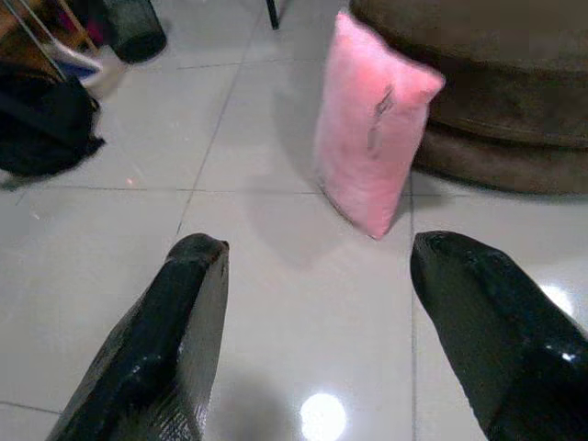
**Question:** Compare the depth of the pink pillow located at (x=375, y=152) and the surface at (x=34, y=323); which is closer to the camera?
**Answer:** pink pillow located at (x=375, y=152)

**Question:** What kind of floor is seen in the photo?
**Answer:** Shiny, pale tiles

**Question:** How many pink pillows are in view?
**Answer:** There is one pink pillow.

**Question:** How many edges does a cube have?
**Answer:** Twelve

**Question:** nearer the camera? the surface at (x=254, y=204) or the surface at (x=193, y=299)
**Answer:** surface at (x=193, y=299)

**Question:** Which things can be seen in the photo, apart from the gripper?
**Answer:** Pink pillow, brown rounded furniture, black bundle, dark bin-like container

